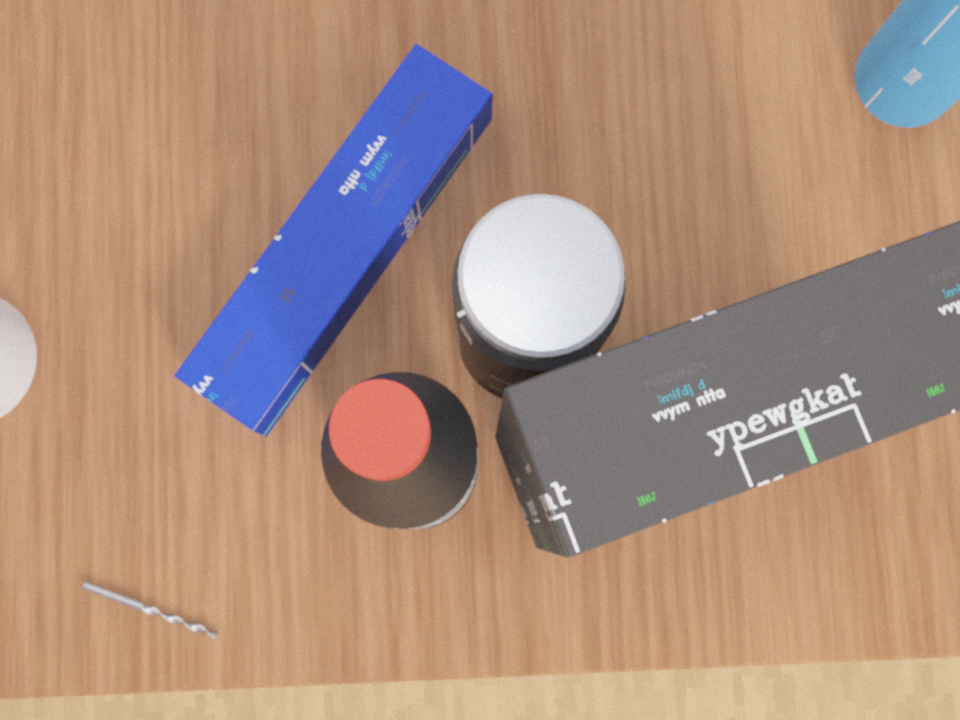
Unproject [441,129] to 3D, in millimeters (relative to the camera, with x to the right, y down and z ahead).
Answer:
(-19, -112, 566)

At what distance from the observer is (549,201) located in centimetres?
45.0

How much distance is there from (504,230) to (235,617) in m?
0.25

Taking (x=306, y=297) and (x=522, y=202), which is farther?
(x=306, y=297)

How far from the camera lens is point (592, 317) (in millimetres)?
443

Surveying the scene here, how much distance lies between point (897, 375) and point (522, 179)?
27.0 cm

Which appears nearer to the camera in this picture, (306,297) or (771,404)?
(771,404)

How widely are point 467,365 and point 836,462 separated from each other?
0.628 ft

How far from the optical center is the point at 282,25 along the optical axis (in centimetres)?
61.4

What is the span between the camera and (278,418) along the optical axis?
1.905 ft

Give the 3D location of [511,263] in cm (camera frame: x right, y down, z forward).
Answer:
(1.2, -3.7, 44.6)

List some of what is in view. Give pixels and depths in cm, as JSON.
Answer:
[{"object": "bottle", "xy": [397, 447], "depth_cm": 35.1}]

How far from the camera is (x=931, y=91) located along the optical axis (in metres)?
0.55

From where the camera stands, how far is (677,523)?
1.893ft

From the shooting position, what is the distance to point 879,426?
375 mm

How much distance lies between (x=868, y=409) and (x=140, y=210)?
38.6 centimetres

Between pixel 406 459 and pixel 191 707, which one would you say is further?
pixel 191 707

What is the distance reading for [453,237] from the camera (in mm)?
598
